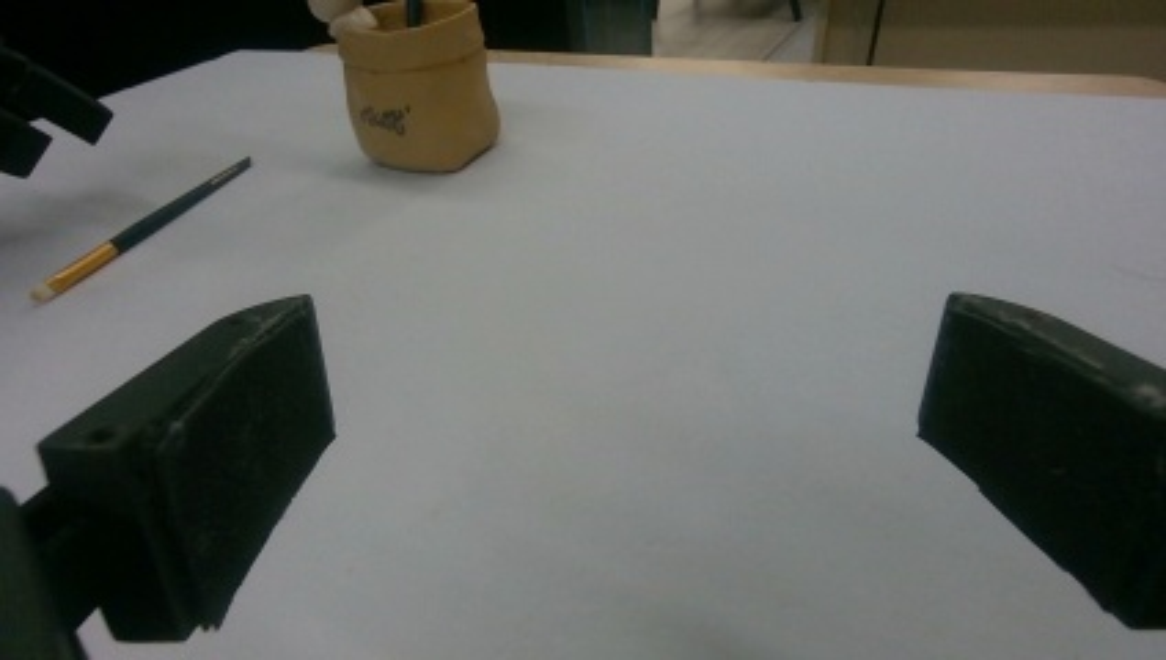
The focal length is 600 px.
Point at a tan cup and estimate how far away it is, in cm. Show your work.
Position in the image: (422, 108)
Edge pixels: (347, 101), (484, 74)
Size in pixels = √((484 - 347)² + (101 - 74)²) = 140 px
Real size ≈ 7.8 cm
Depth = focal length × real size / size in pixels = 600 × 7.8 / 140 = 33.4 cm
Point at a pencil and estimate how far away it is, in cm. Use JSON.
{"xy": [86, 265], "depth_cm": 29.2}
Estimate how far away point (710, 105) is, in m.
0.376
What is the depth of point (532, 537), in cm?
15.4
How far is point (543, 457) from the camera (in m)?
0.174
